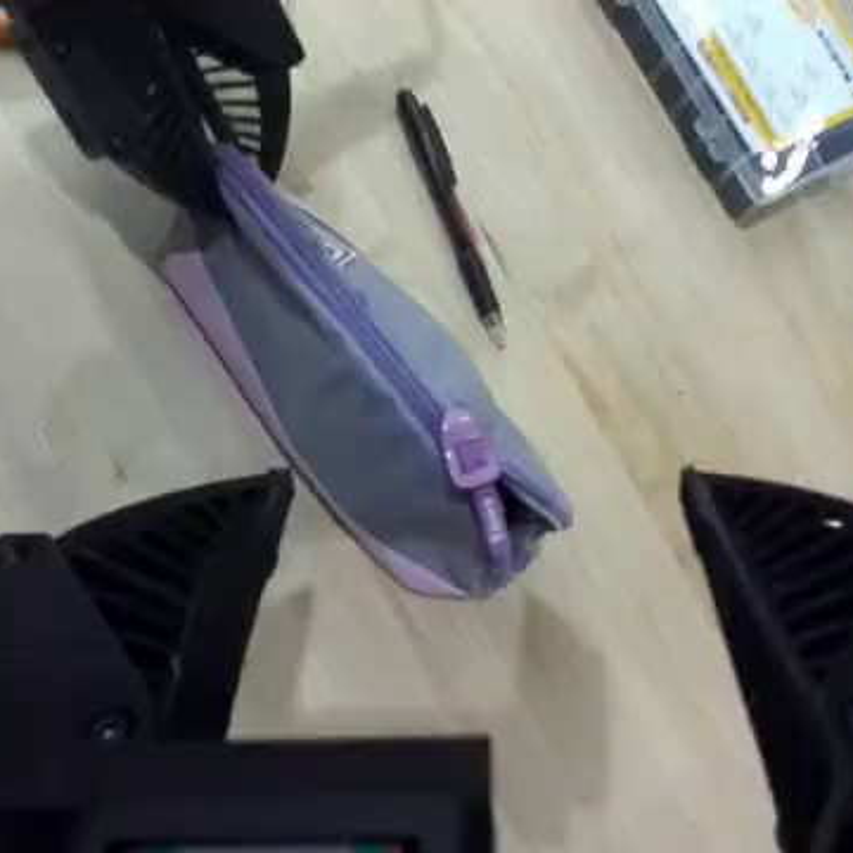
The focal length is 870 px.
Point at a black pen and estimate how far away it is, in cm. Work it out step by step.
Location: (451, 209)
Edges: (408, 90), (501, 346)
Size in pixels = sqrt((501 - 408)^2 + (346 - 90)^2) = 272 px
Actual size ≈ 14.2 cm
Distance = focal length * actual size / size in pixels = 870 * 14.2 / 272 = 45.4 cm
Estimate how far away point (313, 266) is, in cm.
32.3
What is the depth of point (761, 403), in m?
0.470
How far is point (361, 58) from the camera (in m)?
0.458
